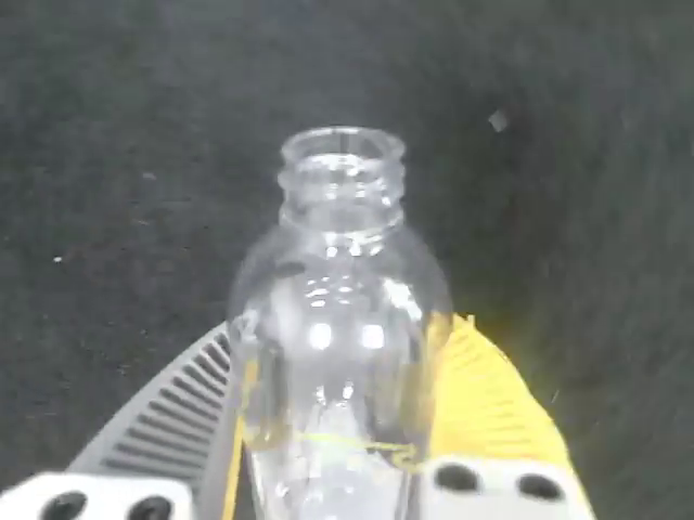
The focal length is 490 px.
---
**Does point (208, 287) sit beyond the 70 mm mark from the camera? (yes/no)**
yes

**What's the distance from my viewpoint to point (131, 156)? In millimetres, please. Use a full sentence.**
Point (131, 156) is at a depth of 104 mm.

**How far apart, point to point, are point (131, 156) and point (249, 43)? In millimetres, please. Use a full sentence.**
The distance of point (131, 156) from point (249, 43) is about 35 mm.

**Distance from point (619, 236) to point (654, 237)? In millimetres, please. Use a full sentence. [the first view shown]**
distance from point (654, 237) to point (619, 236) is roughly 8 mm

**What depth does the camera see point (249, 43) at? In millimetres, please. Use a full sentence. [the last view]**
The distance between the lens and point (249, 43) is 92 mm.

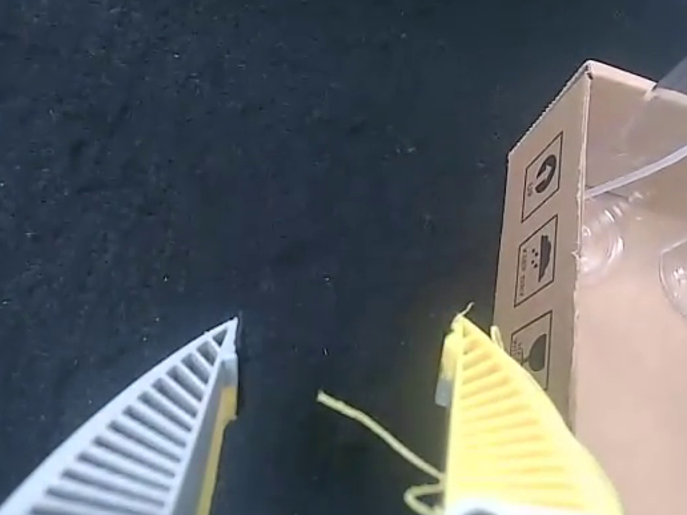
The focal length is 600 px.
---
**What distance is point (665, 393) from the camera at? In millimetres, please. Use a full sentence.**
Point (665, 393) lies at roughly 212 mm from the camera.

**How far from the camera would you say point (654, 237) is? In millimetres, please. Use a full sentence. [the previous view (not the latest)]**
Point (654, 237) appears at a camera distance of 108 mm.

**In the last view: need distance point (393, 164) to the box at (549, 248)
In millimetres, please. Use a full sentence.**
Measured point to point, point (393, 164) and the box at (549, 248) are 68 mm apart.

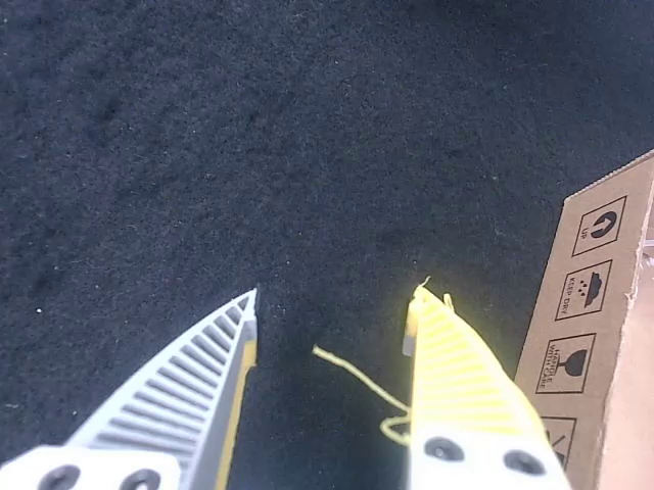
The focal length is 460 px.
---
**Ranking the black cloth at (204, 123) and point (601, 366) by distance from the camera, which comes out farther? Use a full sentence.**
Measured from the camera, the farther of the black cloth at (204, 123) and point (601, 366) is the black cloth at (204, 123).

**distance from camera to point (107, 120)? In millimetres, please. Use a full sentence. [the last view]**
In camera coordinates, point (107, 120) has a depth of 183 mm.

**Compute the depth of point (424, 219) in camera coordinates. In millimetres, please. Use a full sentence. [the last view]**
Seen from the camera, point (424, 219) lies at a depth of 206 mm.

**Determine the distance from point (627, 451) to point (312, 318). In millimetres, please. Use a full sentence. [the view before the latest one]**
A string stretched from point (627, 451) to point (312, 318) would measure 110 mm.

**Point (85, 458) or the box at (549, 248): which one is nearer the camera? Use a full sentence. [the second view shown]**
For point (85, 458) versus the box at (549, 248), closer to the camera is point (85, 458).

